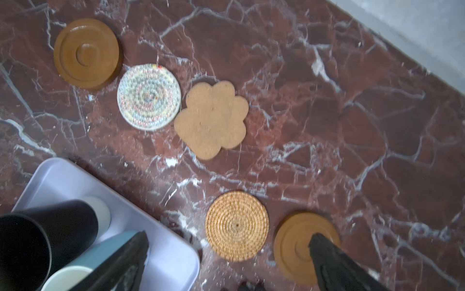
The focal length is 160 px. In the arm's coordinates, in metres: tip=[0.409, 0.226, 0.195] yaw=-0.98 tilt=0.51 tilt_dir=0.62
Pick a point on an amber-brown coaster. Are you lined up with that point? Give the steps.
Amber-brown coaster: at (236, 220)
Where the gripper would land: (226, 183)
Gap right in the image ~ 0.016 m
Gap up in the image ~ -0.057 m
Image right, in the arm's axes = (cos(yaw), sin(yaw)) = (cos(-0.98), sin(-0.98)) = (0.557, -0.830)
Image up, in the arm's axes = (-sin(yaw), cos(yaw)) = (0.830, 0.557)
Move = gap right * image right + gap up * image up = 0.016 * (0.557, -0.830) + (-0.057) * (0.830, 0.557) = (-0.038, -0.045) m
Goal = tip + move = (0.409, 0.226) + (-0.038, -0.045) = (0.371, 0.181) m
Length of the move = sqrt((-0.038)**2 + (-0.045)**2) = 0.059 m
Lined up (within 0.02 m)? 0.059 >= 0.02, so no
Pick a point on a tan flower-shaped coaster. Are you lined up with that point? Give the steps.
Tan flower-shaped coaster: at (209, 124)
Where the gripper would land: (226, 183)
Gap right in the image ~ -0.029 m
Gap up in the image ~ 0.093 m
Image right, in the arm's axes = (cos(yaw), sin(yaw)) = (cos(-0.98), sin(-0.98)) = (0.557, -0.830)
Image up, in the arm's axes = (-sin(yaw), cos(yaw)) = (0.830, 0.557)
Move = gap right * image right + gap up * image up = -0.029 * (0.557, -0.830) + 0.093 * (0.830, 0.557) = (0.061, 0.076) m
Goal = tip + move = (0.409, 0.226) + (0.061, 0.076) = (0.470, 0.302) m
Length of the move = sqrt(0.061**2 + 0.076**2) = 0.097 m
Lined up (within 0.02 m)? 0.097 >= 0.02, so no
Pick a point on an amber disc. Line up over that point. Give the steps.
Amber disc: at (88, 58)
Where the gripper would land: (226, 183)
Gap right in the image ~ -0.233 m
Gap up in the image ~ 0.201 m
Image right, in the arm's axes = (cos(yaw), sin(yaw)) = (cos(-0.98), sin(-0.98)) = (0.557, -0.830)
Image up, in the arm's axes = (-sin(yaw), cos(yaw)) = (0.830, 0.557)
Move = gap right * image right + gap up * image up = -0.233 * (0.557, -0.830) + 0.201 * (0.830, 0.557) = (0.037, 0.305) m
Goal = tip + move = (0.409, 0.226) + (0.037, 0.305) = (0.446, 0.531) m
Length of the move = sqrt(0.037**2 + 0.305**2) = 0.307 m
Lined up before the move (within 0.02 m)? 0.307 >= 0.02, so no
